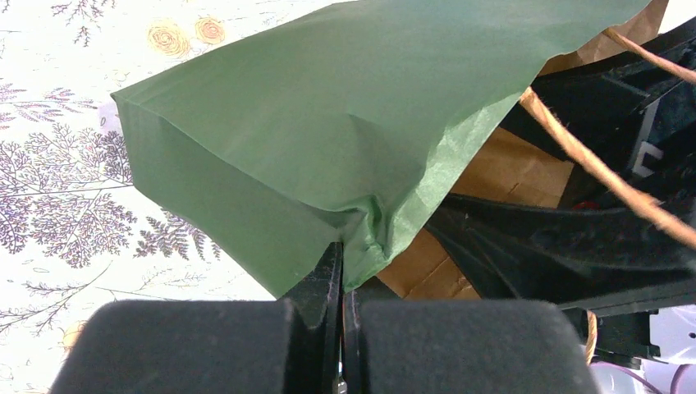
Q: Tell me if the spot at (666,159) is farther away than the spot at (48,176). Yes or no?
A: No
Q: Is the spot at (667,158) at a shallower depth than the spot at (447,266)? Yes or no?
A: Yes
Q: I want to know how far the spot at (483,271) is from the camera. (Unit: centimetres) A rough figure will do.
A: 17
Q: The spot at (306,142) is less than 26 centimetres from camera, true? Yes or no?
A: Yes
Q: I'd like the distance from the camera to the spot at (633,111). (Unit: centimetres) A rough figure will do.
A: 17
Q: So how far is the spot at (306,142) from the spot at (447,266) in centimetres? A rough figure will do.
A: 11
